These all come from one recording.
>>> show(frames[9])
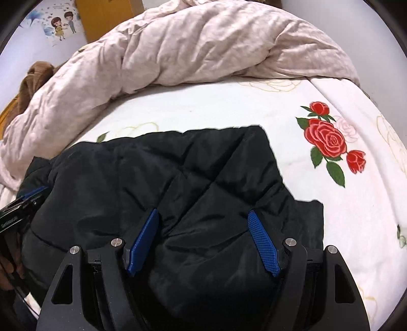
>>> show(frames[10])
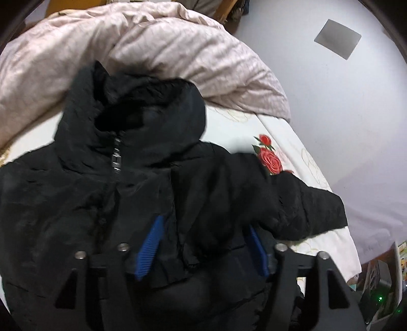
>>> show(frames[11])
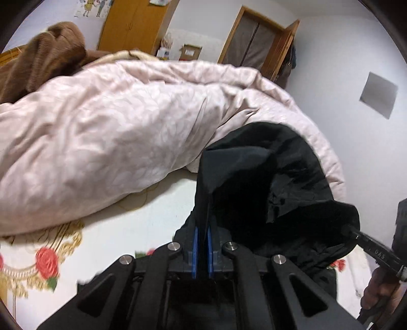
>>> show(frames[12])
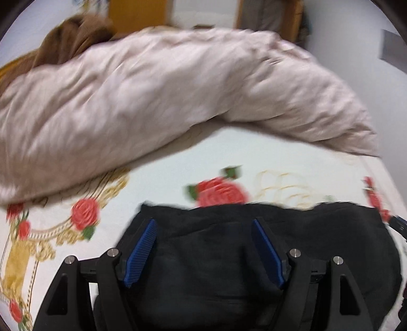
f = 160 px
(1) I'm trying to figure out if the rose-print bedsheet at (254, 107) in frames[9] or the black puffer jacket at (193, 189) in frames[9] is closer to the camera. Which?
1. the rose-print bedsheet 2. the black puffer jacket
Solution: 2
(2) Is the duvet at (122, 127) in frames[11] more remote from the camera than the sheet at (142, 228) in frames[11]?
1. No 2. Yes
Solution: 1
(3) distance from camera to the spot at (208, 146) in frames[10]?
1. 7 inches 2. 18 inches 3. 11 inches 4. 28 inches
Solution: 3
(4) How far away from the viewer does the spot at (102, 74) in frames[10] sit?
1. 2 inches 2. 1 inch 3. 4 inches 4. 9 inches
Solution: 4
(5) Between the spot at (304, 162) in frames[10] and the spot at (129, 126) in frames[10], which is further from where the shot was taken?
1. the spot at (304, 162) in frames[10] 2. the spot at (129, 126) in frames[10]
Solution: 1
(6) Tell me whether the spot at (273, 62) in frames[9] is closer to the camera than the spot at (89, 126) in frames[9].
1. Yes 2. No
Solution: 1
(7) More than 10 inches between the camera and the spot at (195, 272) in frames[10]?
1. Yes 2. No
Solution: 2
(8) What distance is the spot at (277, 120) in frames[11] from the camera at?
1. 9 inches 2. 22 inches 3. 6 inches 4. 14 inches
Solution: 4
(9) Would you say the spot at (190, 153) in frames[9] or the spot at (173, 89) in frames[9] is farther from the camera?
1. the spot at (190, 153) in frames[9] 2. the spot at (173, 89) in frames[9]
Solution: 2
